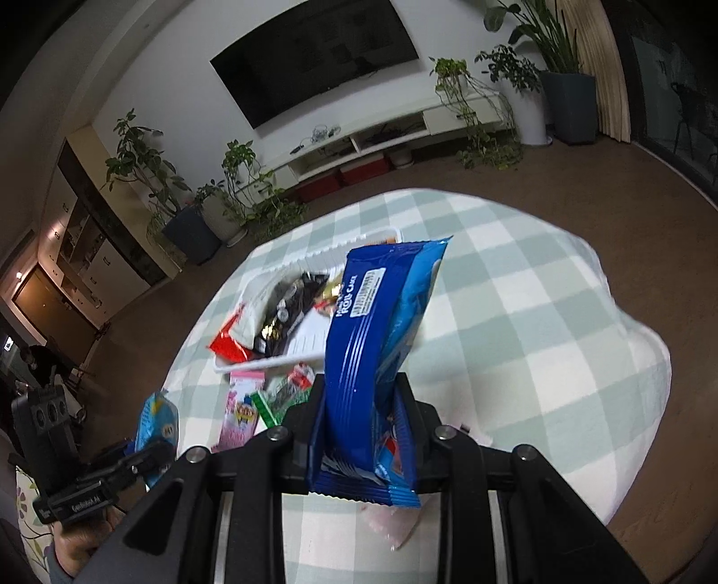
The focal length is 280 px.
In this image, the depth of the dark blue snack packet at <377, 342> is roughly 10 cm.
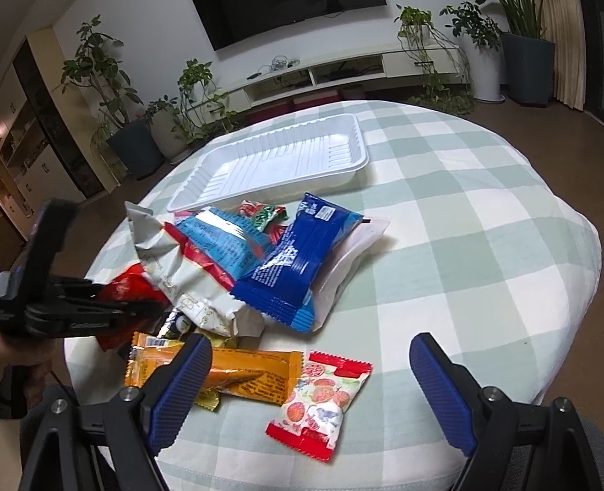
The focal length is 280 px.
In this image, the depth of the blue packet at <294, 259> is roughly 21 cm.
